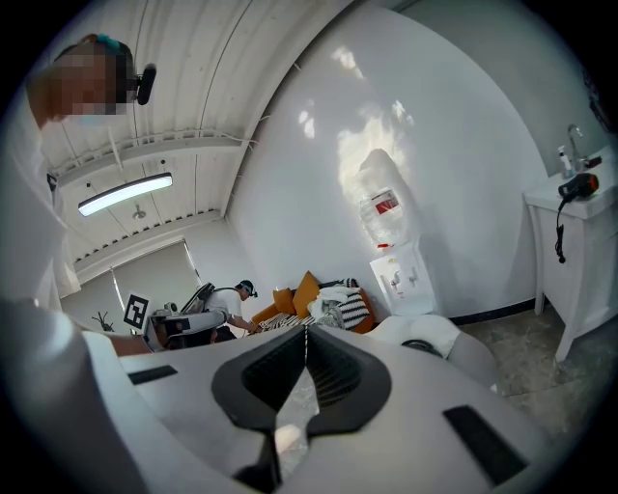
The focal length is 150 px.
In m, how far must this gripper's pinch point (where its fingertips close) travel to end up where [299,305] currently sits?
1.665

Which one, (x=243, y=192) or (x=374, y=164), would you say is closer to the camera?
(x=374, y=164)

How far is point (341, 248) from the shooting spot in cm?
132.1

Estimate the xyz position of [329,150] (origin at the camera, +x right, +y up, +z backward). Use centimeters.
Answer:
(17.0, 82.4, -105.4)

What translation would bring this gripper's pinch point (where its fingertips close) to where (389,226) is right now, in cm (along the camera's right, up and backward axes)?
(44.5, 18.5, -62.4)

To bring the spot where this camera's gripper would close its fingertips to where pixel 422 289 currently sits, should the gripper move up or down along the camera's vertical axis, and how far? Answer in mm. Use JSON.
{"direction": "down", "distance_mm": 162}

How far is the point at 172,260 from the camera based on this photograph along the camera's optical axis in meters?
2.243

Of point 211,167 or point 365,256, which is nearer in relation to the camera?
point 365,256

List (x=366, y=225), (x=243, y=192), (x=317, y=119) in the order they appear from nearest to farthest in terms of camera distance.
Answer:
(x=366, y=225)
(x=317, y=119)
(x=243, y=192)

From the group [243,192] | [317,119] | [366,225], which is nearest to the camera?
[366,225]

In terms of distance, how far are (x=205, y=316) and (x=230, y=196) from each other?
2.952 m

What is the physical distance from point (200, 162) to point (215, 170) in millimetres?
305

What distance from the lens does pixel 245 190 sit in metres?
2.123

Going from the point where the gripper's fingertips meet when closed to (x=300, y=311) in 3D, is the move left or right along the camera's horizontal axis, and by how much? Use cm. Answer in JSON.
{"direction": "left", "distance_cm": 8.7}

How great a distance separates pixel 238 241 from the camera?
9.889 ft

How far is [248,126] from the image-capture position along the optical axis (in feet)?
4.278

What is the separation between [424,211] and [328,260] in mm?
939

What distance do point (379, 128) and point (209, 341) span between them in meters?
1.300

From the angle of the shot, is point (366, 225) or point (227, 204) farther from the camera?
point (227, 204)

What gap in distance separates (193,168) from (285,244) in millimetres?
1699

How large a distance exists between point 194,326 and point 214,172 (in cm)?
247.0

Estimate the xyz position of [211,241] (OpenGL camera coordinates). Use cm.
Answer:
(-200.0, 18.2, -269.8)

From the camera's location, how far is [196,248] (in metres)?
2.495

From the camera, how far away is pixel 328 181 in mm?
1173

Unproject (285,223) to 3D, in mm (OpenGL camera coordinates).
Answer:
(-285, 328, -1737)

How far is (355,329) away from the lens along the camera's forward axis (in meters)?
1.018

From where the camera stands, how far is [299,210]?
1509mm
